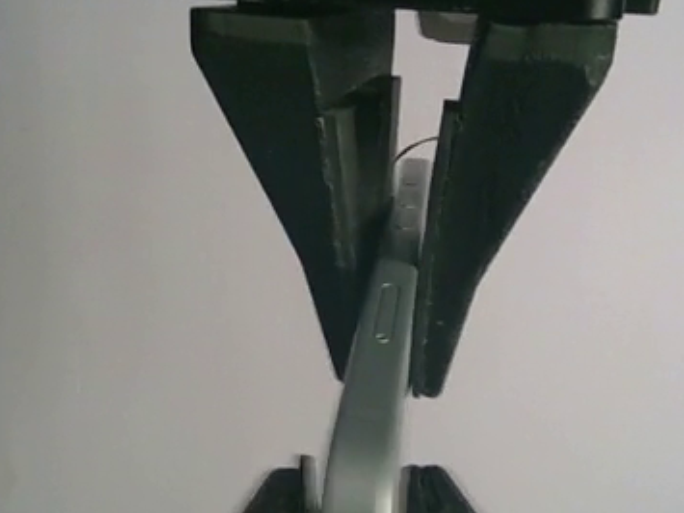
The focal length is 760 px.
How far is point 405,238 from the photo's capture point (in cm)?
14.3

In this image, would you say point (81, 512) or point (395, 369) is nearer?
point (395, 369)

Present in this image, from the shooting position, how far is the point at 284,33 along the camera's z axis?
103 mm

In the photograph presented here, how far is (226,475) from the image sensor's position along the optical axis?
610mm

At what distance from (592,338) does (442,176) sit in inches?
20.53

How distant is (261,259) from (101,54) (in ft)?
0.698

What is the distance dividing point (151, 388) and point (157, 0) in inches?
12.44

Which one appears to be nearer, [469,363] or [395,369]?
[395,369]

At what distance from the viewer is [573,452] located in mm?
599

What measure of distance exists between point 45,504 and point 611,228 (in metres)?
0.505

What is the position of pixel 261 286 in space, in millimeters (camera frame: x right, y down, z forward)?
(-65, 24, 610)

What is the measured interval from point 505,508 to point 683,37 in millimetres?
398

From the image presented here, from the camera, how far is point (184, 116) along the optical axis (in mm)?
611

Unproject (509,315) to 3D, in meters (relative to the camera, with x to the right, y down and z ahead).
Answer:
(0.132, 0.046, 0.598)

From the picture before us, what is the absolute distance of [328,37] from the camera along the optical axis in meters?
0.112

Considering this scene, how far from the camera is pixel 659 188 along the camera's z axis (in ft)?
1.945

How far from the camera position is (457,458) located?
1.976ft

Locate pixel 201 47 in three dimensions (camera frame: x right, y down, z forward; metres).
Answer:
(-0.020, -0.030, 0.108)

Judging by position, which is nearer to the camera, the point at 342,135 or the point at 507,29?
the point at 507,29

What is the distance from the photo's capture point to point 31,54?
61.2 centimetres

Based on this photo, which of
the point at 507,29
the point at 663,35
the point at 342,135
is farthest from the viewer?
the point at 663,35

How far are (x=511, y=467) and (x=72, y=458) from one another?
1.158 feet

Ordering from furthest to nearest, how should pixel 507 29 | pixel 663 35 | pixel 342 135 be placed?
pixel 663 35 → pixel 342 135 → pixel 507 29
